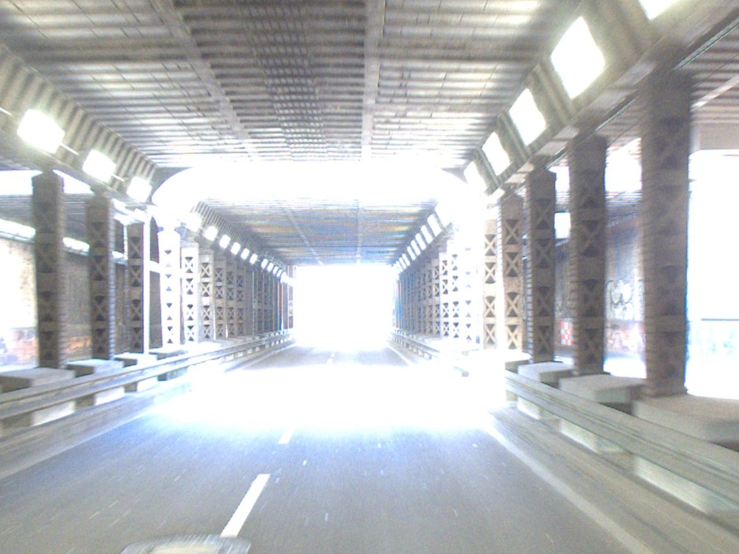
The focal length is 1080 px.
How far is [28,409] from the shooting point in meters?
13.7

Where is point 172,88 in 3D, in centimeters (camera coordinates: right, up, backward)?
(-287, 261, -1581)

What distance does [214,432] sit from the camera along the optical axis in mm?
15384

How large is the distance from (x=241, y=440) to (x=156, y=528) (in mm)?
6089

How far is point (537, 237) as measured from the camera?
1705cm

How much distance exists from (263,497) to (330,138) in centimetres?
1195

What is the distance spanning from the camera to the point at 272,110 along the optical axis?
17792 millimetres

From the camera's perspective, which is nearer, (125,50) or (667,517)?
(667,517)

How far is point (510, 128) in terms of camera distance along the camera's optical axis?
17860mm

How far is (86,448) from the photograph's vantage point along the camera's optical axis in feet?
45.5

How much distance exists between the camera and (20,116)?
47.8ft

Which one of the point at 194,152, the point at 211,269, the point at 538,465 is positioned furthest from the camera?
the point at 211,269

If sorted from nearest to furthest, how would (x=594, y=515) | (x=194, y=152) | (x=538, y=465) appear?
(x=594, y=515) → (x=538, y=465) → (x=194, y=152)

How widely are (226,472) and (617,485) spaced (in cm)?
426

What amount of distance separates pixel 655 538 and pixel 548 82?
8114 millimetres

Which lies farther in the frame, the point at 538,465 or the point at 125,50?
the point at 125,50

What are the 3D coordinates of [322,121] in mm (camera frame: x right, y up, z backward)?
(-818, 2563, -18757)

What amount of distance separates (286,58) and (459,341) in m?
16.9

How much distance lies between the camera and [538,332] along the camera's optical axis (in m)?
17.1

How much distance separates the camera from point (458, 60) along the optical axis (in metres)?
14.3

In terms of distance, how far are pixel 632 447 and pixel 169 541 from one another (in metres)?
4.06

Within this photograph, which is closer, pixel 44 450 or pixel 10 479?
pixel 10 479

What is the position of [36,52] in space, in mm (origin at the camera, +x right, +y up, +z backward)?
(-4159, 2675, -13608)
